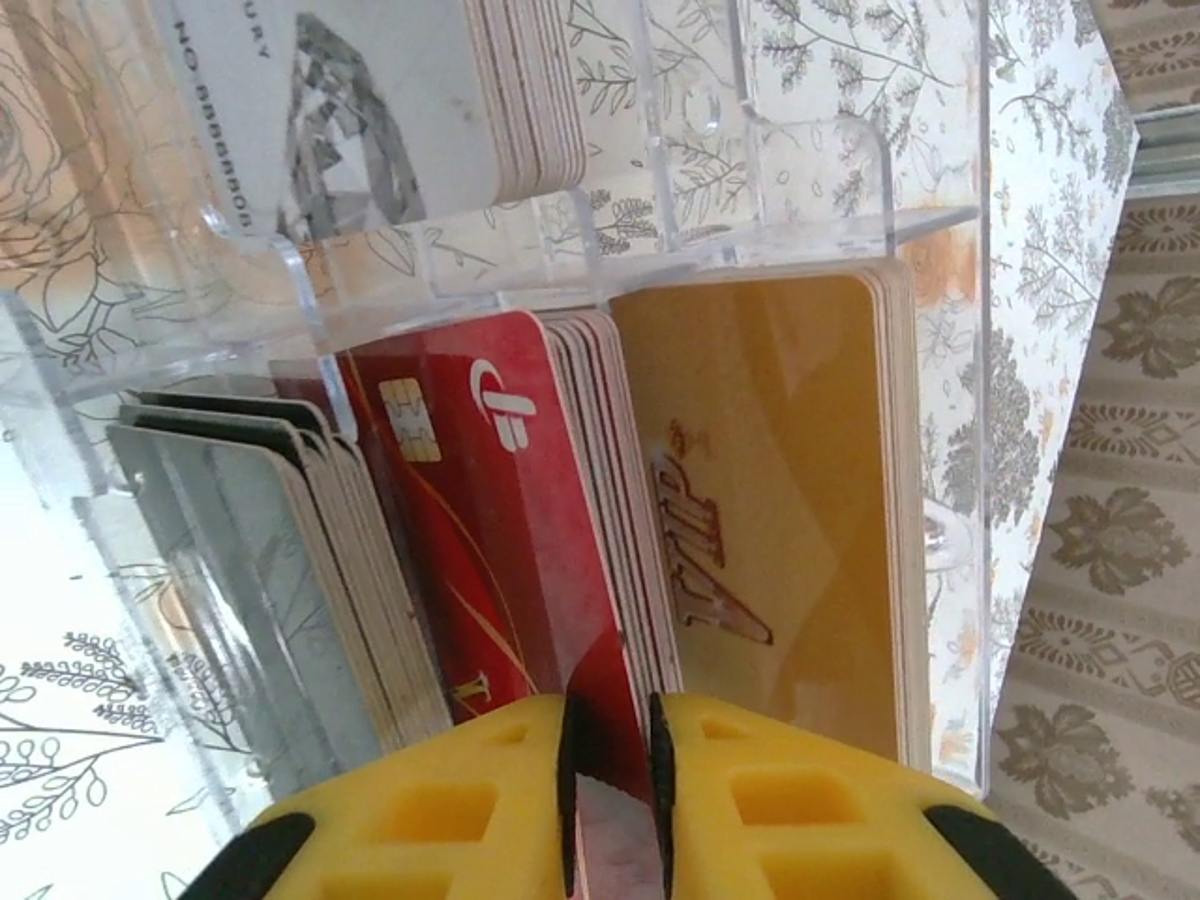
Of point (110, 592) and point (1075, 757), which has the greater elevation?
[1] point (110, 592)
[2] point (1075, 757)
2

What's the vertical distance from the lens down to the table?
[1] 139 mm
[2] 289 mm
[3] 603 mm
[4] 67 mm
1

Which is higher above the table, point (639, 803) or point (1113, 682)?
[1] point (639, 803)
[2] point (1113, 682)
1

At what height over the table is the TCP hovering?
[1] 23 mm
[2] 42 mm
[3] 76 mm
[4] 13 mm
3

